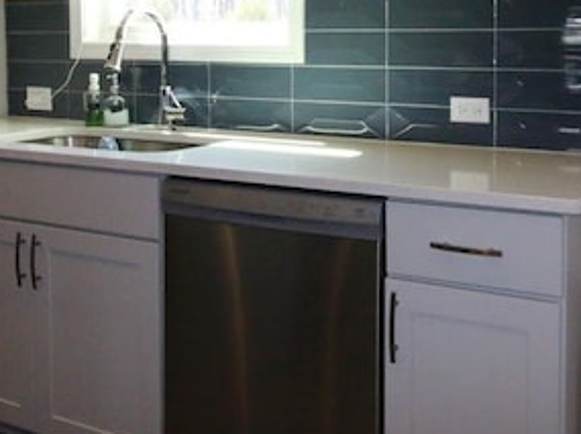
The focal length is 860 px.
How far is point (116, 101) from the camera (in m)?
3.158
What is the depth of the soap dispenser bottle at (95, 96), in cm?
316.0
